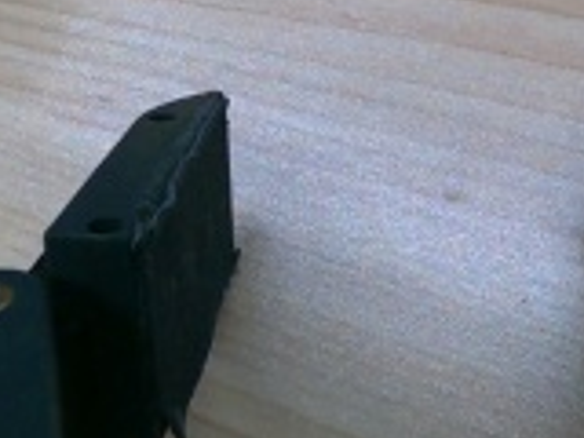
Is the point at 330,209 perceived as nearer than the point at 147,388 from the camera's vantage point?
No

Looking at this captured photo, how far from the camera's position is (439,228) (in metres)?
0.106

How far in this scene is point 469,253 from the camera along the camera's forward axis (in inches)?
4.10

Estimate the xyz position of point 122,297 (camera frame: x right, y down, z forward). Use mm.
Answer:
(-14, 6, 67)

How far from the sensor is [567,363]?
3.82 inches

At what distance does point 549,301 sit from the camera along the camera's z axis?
3.95 inches

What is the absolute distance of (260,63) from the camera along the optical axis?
0.393 ft

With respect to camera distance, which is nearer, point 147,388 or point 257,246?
point 147,388

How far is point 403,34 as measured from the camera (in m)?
0.120

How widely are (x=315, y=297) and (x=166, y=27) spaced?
0.050m

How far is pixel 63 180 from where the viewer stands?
115mm

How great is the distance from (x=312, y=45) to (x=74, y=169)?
0.128 feet

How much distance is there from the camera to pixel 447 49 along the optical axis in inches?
4.64

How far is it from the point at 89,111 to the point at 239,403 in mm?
49

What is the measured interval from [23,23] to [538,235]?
3.34 inches

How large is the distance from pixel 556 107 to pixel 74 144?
0.230 feet

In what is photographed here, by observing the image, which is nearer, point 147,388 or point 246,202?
point 147,388

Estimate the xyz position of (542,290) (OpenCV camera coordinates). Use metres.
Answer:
(0.032, 0.009, 0.101)

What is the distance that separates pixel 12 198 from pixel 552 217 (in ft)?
0.244

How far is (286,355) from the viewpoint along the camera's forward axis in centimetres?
10.1

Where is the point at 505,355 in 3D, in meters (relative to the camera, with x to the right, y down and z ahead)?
(0.027, 0.017, 0.098)
